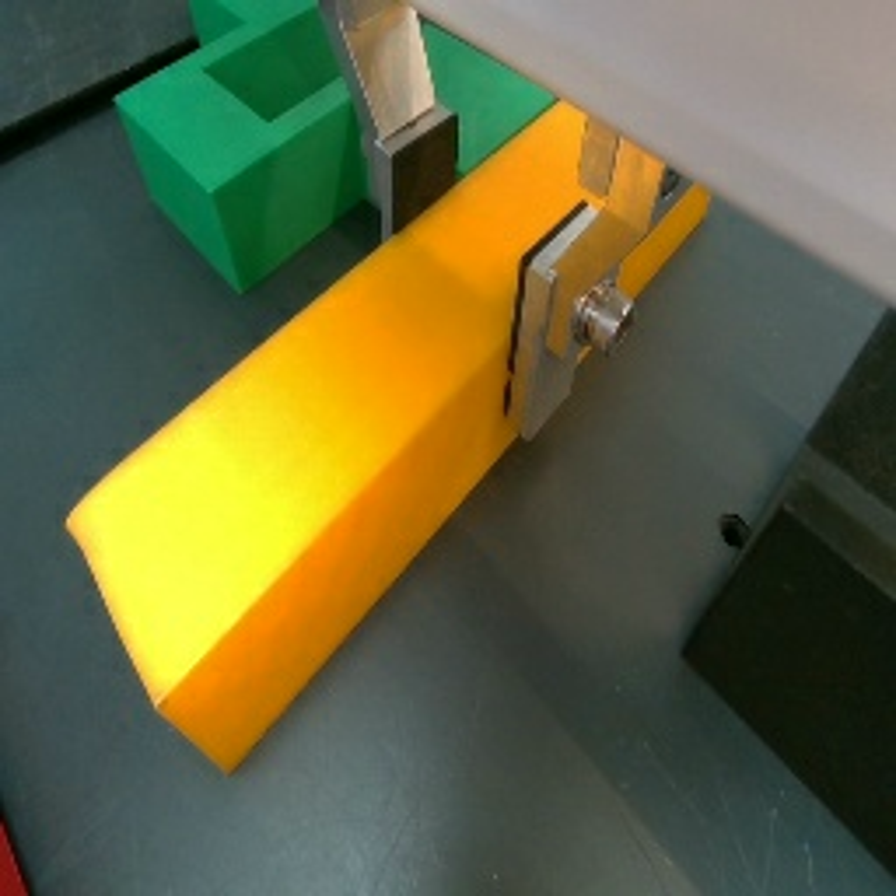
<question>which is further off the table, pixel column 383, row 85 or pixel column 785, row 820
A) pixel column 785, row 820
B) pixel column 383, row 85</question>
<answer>B</answer>
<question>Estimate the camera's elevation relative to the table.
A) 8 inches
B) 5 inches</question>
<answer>B</answer>
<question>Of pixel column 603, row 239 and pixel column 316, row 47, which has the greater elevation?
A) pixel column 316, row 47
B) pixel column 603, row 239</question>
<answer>B</answer>
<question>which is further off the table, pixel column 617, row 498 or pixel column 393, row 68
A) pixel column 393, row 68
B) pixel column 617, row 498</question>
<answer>A</answer>
